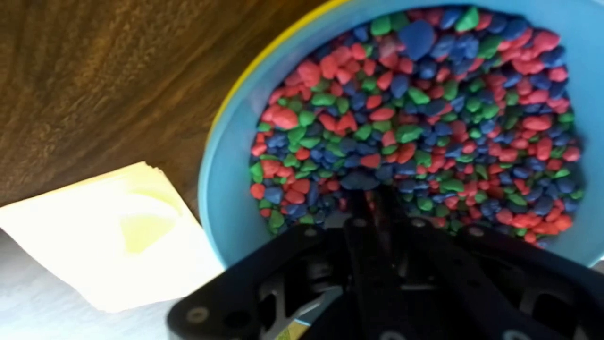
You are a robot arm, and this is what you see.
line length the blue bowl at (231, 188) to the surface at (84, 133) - 10.7 centimetres
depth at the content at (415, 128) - 13.9 centimetres
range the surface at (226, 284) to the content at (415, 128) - 9.3 centimetres
